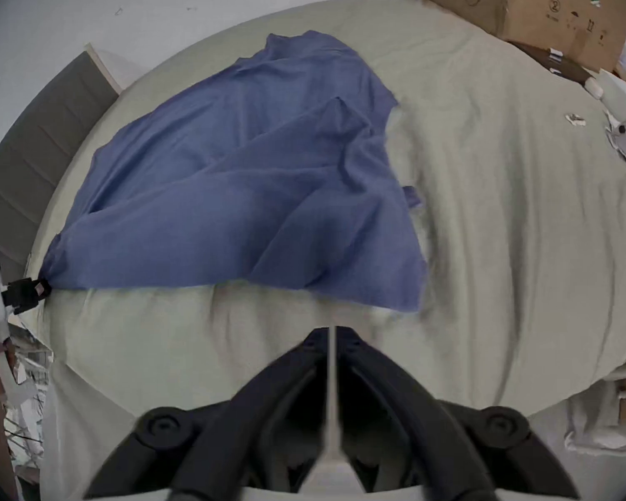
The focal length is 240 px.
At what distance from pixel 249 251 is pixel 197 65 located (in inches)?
24.65

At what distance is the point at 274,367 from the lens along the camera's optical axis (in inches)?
3.14

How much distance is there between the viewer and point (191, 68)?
0.46 meters

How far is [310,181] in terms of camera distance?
184mm

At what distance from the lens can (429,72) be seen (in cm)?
22.4

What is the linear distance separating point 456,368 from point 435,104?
0.815 feet

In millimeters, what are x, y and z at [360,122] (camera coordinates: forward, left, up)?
(198, -43, 120)

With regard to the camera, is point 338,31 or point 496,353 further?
point 338,31

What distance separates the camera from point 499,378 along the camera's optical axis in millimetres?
103

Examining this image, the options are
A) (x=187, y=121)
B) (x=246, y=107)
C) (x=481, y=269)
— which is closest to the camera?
(x=481, y=269)

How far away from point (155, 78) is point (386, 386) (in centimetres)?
102.9

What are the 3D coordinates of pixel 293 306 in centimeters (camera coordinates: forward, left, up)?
(15.5, 1.3, -3.7)

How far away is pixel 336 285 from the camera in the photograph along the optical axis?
14.8cm

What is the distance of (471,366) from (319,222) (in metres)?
0.14

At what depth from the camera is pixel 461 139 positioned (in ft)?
0.57

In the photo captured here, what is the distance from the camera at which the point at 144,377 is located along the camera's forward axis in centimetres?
16.0

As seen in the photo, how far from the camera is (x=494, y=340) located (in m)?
0.11

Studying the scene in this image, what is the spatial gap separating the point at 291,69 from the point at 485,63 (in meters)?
0.30

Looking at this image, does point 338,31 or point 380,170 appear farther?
point 338,31

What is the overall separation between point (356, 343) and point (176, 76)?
2.489ft

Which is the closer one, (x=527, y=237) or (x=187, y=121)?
(x=527, y=237)

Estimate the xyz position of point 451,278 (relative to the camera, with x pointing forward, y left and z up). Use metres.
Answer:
(0.135, -0.089, -0.020)

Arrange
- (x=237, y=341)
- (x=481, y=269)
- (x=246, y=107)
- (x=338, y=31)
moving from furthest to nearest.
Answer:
(x=338, y=31) > (x=246, y=107) > (x=237, y=341) > (x=481, y=269)
